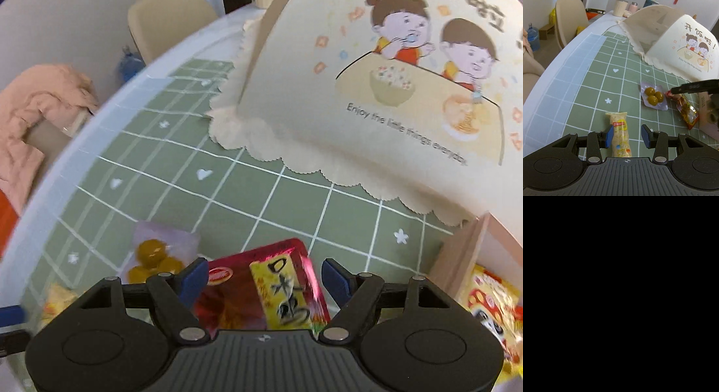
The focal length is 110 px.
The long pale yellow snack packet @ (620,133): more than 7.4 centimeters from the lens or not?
yes
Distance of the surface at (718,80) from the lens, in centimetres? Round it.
Roughly 15 centimeters from the viewpoint.
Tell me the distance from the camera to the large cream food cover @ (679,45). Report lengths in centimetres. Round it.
I'd estimate 35 centimeters.
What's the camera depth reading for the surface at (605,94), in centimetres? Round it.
Roughly 25 centimeters from the viewpoint.
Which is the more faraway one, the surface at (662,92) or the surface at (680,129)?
The farther one is the surface at (662,92).
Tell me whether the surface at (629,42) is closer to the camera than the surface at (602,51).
no
